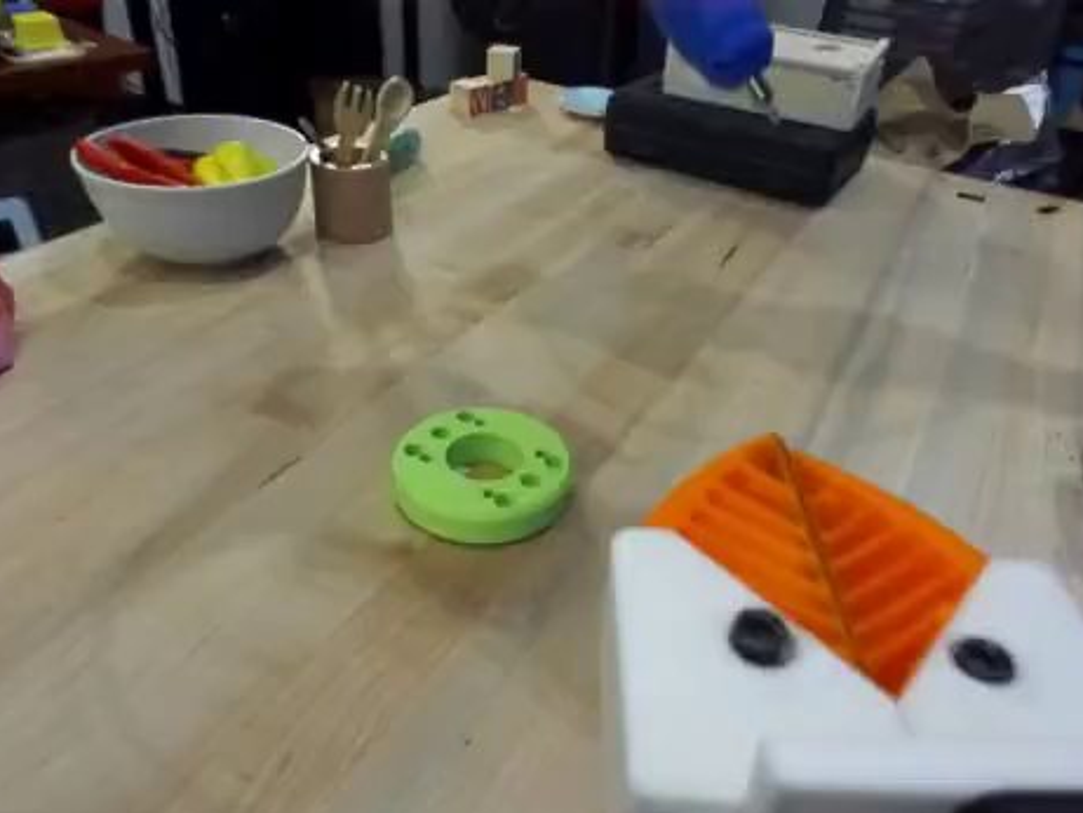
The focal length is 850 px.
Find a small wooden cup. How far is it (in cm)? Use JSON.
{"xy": [351, 189], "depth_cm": 62.4}
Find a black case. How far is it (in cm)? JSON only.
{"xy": [790, 160], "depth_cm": 76.6}
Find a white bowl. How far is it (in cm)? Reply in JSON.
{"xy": [210, 224], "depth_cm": 55.5}
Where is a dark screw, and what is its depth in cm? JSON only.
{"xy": [762, 649], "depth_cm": 11.5}
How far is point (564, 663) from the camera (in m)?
0.350
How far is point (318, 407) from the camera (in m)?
0.478
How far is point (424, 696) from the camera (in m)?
0.332
